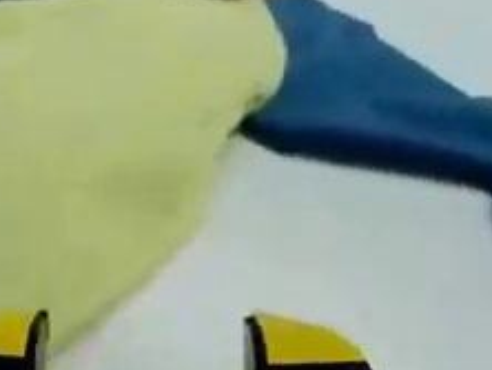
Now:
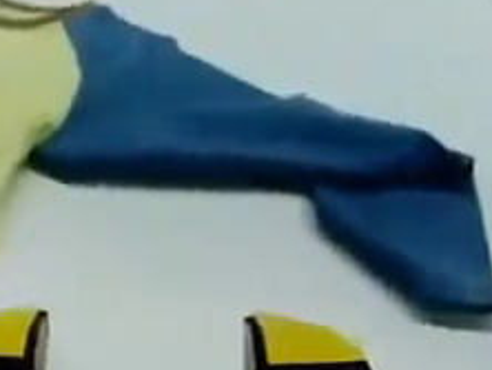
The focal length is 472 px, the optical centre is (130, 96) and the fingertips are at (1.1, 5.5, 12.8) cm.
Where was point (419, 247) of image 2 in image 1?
out of view
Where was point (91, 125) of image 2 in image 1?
[300, 100]
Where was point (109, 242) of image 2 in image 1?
[317, 215]
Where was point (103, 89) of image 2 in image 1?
[308, 67]
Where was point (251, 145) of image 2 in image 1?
[445, 138]
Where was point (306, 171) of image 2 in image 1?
out of view
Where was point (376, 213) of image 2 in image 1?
out of view
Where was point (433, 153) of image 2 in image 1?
out of view
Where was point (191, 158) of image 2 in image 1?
[393, 144]
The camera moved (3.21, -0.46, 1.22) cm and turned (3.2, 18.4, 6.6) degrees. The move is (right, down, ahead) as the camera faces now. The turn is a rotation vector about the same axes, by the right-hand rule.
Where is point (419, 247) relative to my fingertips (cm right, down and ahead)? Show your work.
In image 1: out of view, so can't triangulate
Depth by eye ~ 16.3 cm
Right of the camera ~ 12.0 cm
Down from the camera ~ 6.3 cm
Offset = (right, down, depth) - fingertips = (12.0, 6.3, 16.3) - (1.1, 5.5, 12.8) = (10.9, 0.8, 3.5) cm
Is that point where the fingertips would close? no
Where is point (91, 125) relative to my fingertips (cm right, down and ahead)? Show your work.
In image 1: (300, 100)
Lens distortion: too large to triangulate
Depth by eye ~ 25.2 cm
Right of the camera = (x - centre x) * depth / focal length = (91 - 130) * 25.2 / 472 = -2.1 cm
Down from the camera = (y - centre y) * depth / focal length = (125 - 96) * 25.2 / 472 = 1.5 cm
Offset = (right, down, depth) - fingertips = (-2.1, 1.5, 25.2) - (1.1, 5.5, 12.8) = (-3.2, -4.0, 12.4) cm
Is that point where the fingertips would close? no
